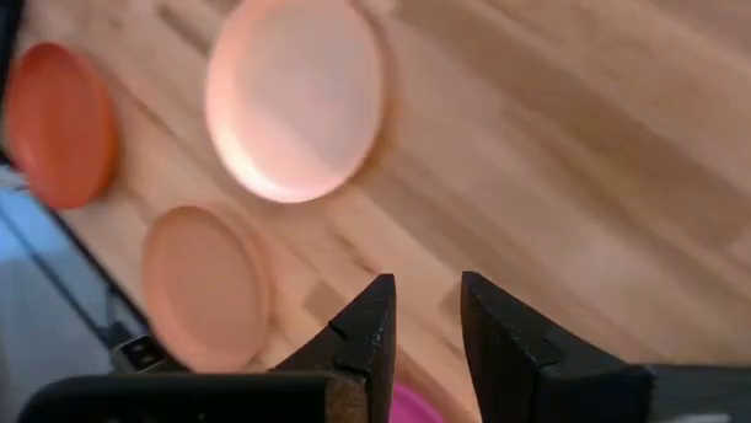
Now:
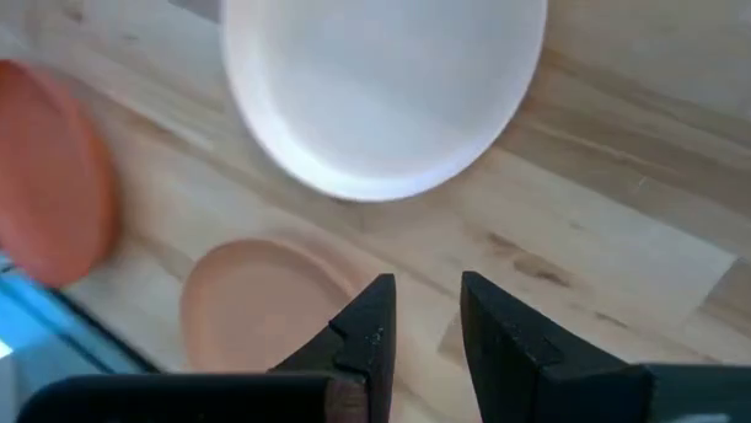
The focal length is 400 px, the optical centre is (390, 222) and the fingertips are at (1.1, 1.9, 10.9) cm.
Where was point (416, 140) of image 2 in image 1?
[308, 168]
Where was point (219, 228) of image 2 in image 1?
[180, 194]
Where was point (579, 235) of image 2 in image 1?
[387, 247]
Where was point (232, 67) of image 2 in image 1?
[210, 93]
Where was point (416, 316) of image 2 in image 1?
[291, 280]
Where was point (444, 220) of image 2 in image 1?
[316, 221]
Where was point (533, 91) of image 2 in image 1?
[374, 157]
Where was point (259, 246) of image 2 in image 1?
[204, 214]
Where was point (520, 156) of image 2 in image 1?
[363, 192]
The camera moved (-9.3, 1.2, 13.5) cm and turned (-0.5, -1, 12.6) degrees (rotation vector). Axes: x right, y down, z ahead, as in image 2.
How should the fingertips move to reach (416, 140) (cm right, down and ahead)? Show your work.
In image 1: (308, 168)
Lens distortion: small
With the camera's turn undone = (308, 168) rotated by (0.5, 1, -12.6) degrees = (305, 183)
Disparity in x = 305 − 416 = -111 px
Pixels from centre = 305 − 390 = -85 px
Depth = (focal length × move right − pixels from centre × move ahead) / disparity = (400 × (-9.3) − (-85) × 13.5) / (-111) = (-3720 − (-1147.5)) / (-111) = -2572.5 / (-111) = 23.2 cm
Right of the camera = (x − centre x) × depth / focal length = (416 − 390) × 23.2 / 400 = 1.5 cm
Down from the camera = (y − centre y) × depth / focal length = (140 − 222) × 23.2 / 400 = -4.8 cm
From the fingertips = (right, down, depth) − fingertips = (1.5, -4.8, 23.2) − (1.1, 1.9, 10.9) = (0.4, -6.7, 12.3) cm
Between the fingers? no
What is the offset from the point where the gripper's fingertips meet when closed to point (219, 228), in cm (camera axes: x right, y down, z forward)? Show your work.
In image 1: (180, 194)
Lens distortion: small
With the camera's turn undone = (180, 194) rotated by (0.5, 1, -12.6) degrees = (187, 236)
Disparity in x = 187 − 219 = -32 px
Pixels from centre = 187 − 390 = -203 px
Depth = (focal length × move right − pixels from centre × move ahead) / disparity = (400 × (-9.3) − (-203) × 13.5) / (-32) = (-3720 − (-2740.5)) / (-32) = -979.5 / (-32) = 30.6 cm
Right of the camera = (x − centre x) × depth / focal length = (219 − 390) × 30.6 / 400 = -13.1 cm
Down from the camera = (y − centre y) × depth / focal length = (228 − 222) × 30.6 / 400 = 0.5 cm
From the fingertips = (right, down, depth) − fingertips = (-13.1, 0.5, 30.6) − (1.1, 1.9, 10.9) = (-14.2, -1.4, 19.7) cm
Between the fingers? no
